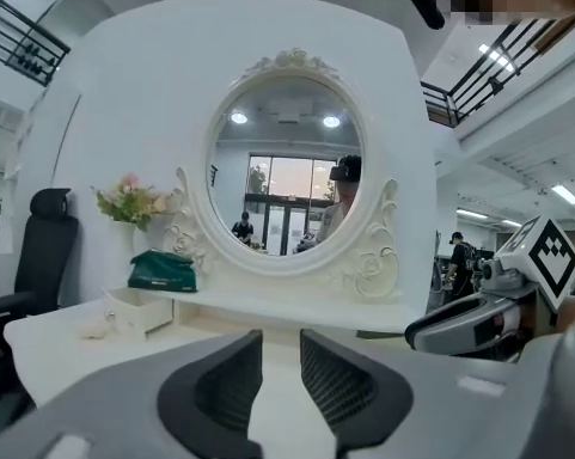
(1) How far from the camera would you say point [359, 310] is? Round it. Reply in plain English.
Solution: Approximately 39 cm.
(2) How far from the camera would you say point [148, 189] is? Round it. Reply in plain English.
Solution: Approximately 40 cm.
(3) How far from the camera would you say point [367, 359] is? Round it. Reply in plain English.
Solution: Approximately 6 cm.
(4) How far from the camera would you say point [359, 288] is? Round it. Reply in plain English.
Solution: Approximately 42 cm.
(5) How far from the camera would you say point [268, 96] is? Round it. Reply in plain English.
Solution: Approximately 51 cm.
